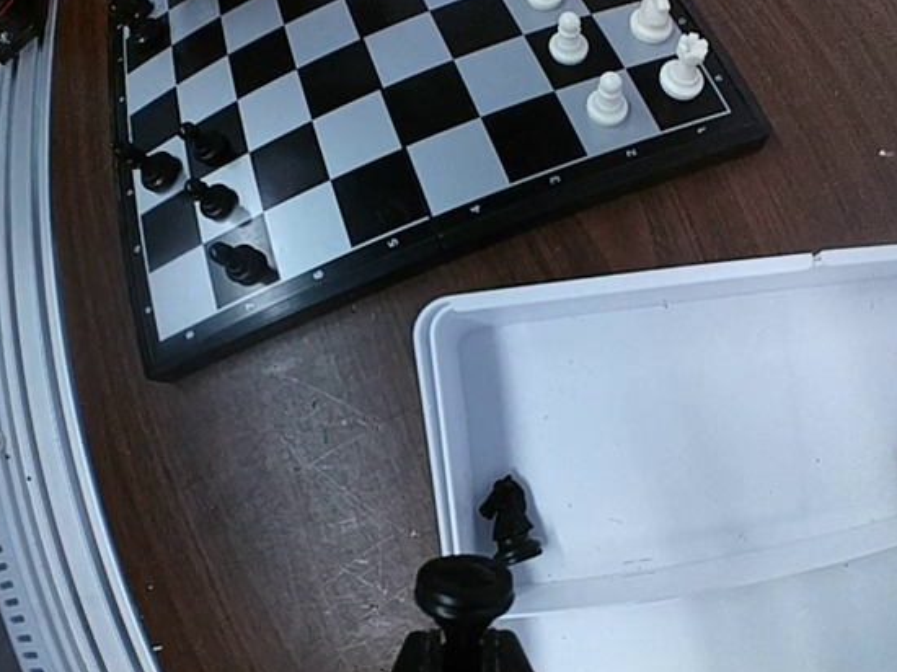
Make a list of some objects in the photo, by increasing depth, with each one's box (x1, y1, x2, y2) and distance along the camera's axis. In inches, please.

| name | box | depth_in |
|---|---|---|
| white chess piece | [661, 33, 709, 101] | 7.1 |
| white chess piece | [587, 72, 630, 127] | 7.3 |
| white chess piece | [548, 11, 589, 65] | 7.5 |

